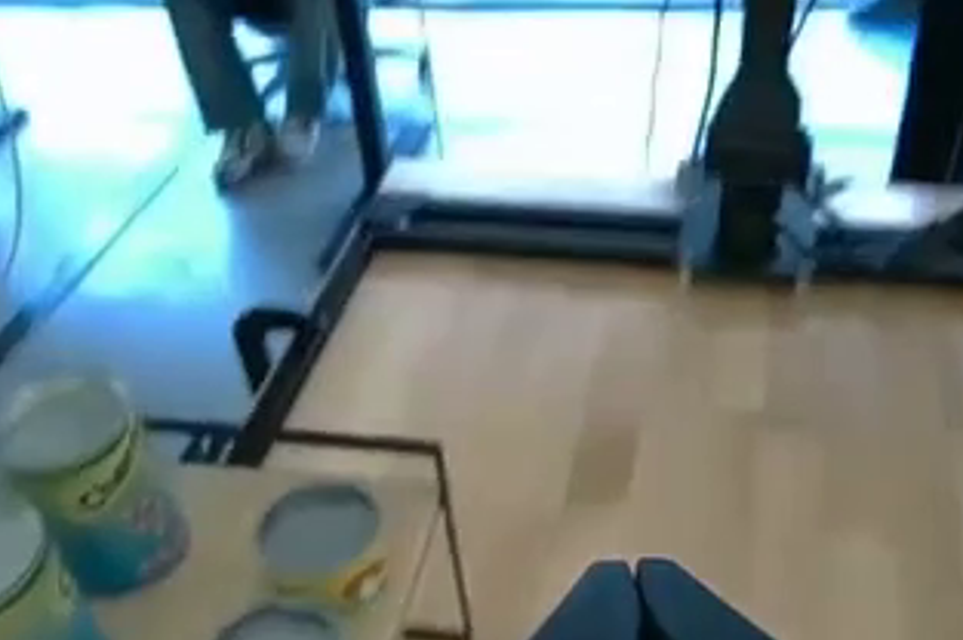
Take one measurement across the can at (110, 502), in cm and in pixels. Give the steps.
Actual size ≈ 11.4 cm
Opposite edges: (32, 386), (161, 578)
Size in pixels = sqrt((161 - 32)^2 + (578 - 386)^2) = 231 px
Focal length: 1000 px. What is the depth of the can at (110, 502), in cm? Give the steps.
Depth = focal length * actual size / size in pixels = 1000 * 11.4 / 231 = 49.4 cm
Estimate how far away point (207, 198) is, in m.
2.885
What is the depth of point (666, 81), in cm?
307.7
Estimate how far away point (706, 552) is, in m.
0.699
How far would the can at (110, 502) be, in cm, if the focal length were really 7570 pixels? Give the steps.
Depth = focal length * actual size / size in pixels = 7570 * 11.4 / 231 = 373.6 cm
